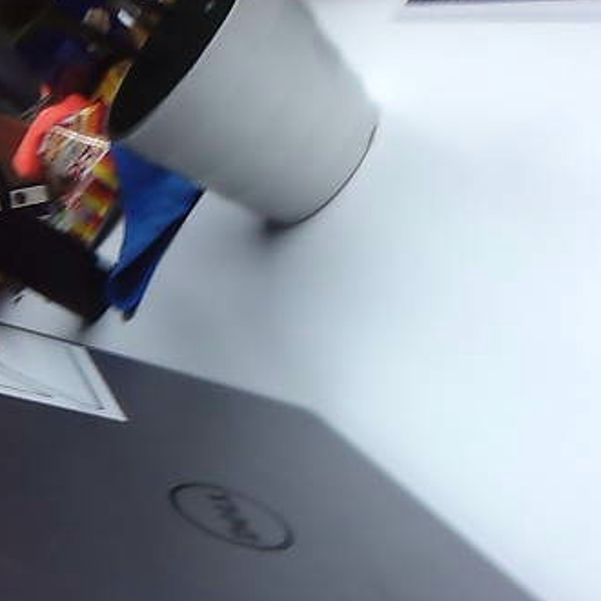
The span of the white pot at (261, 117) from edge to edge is 16.5 centimeters.
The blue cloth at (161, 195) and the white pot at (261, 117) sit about 32.4 centimeters from each other.
